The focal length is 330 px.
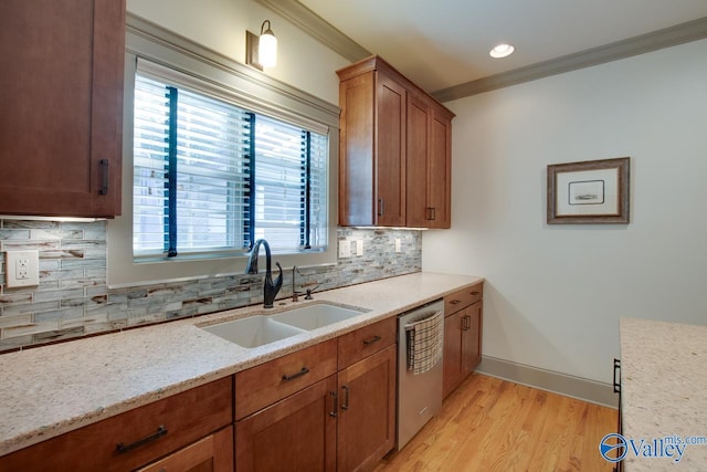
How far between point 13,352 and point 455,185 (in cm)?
316

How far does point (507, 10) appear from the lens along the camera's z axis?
2082 mm

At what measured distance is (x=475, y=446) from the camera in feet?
6.73

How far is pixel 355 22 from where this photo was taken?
2.23 m

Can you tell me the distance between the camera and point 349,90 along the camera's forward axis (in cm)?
238

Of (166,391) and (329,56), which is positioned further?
(329,56)

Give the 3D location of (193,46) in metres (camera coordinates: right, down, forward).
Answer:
(-0.78, -0.92, 1.60)

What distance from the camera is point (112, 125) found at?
105cm

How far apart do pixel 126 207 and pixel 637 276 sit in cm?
324

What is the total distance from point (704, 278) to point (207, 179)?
3204 mm

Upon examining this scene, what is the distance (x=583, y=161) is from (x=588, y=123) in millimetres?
304

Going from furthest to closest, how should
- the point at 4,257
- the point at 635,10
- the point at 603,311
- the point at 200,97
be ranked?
the point at 603,311 → the point at 635,10 → the point at 200,97 → the point at 4,257

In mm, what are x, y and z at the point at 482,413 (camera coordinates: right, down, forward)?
(941, 1300, 2402)

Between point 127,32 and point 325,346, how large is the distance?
5.12 ft

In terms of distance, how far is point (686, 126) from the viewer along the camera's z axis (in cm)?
225

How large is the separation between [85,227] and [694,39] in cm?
371

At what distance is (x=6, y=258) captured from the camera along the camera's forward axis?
1.12 meters

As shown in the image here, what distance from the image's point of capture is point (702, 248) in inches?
86.6

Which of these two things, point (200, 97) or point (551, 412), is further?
point (551, 412)

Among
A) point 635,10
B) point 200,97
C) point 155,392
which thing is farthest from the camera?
point 635,10

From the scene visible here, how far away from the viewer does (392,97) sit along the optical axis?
238cm

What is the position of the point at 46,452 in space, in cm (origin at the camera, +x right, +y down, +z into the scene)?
(-69, 48, 73)
